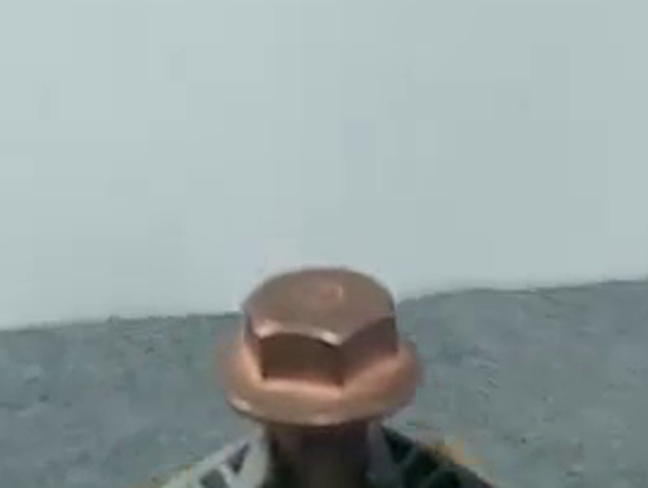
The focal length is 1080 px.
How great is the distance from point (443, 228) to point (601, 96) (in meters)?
0.11

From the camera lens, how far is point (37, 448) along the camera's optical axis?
423mm

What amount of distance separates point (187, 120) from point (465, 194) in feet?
0.51

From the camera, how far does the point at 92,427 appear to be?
0.44m

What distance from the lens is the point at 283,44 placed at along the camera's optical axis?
1.574ft

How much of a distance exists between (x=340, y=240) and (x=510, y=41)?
0.425ft

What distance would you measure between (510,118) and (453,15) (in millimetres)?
69

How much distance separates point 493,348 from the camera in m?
0.54

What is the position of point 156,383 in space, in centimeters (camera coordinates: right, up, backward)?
(-7.1, -6.0, -46.8)

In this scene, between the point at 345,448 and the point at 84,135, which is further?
the point at 84,135

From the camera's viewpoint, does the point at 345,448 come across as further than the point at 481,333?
No

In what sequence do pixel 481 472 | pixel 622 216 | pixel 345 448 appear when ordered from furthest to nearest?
1. pixel 622 216
2. pixel 481 472
3. pixel 345 448

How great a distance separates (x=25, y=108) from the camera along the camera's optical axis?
0.46 m

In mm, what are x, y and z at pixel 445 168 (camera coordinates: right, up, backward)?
(62, 38, -545)

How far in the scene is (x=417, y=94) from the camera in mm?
516

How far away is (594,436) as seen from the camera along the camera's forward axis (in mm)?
490

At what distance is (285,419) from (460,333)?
1.453ft

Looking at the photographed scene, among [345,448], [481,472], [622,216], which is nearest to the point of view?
[345,448]

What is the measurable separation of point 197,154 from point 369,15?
99 mm

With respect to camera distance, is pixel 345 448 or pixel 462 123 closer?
pixel 345 448

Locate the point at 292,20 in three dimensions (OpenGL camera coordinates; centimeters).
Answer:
(-1.3, 9.7, -47.5)

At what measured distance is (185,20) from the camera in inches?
18.09

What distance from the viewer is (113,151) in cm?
48.1
